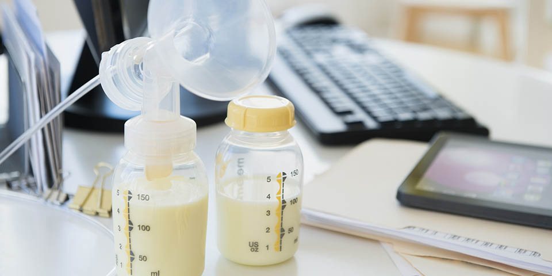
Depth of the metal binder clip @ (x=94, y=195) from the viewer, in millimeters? Close to 706 millimeters.
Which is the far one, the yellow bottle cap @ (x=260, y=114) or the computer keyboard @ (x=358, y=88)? The computer keyboard, I'd say.
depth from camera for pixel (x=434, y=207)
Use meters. The depth is 0.697 meters.
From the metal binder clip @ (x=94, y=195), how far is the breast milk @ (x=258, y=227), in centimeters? They're about 16.5 centimeters apart.
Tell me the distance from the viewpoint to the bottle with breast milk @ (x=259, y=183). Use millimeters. About 618 millimeters from the camera.
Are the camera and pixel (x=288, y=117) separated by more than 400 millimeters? Yes.
